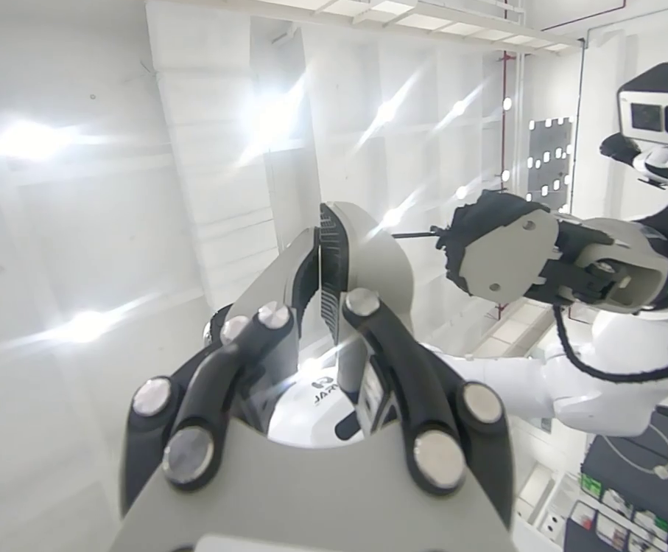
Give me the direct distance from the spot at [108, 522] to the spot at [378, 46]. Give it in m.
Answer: 5.015 meters
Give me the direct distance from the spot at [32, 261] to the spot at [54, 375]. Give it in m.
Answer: 0.808 meters
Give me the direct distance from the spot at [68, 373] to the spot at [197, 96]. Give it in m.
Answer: 2.148 meters
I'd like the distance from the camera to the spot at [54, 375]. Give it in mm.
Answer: 2275 millimeters
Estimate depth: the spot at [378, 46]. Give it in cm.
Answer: 325.6 centimeters
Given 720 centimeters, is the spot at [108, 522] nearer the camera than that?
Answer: Yes
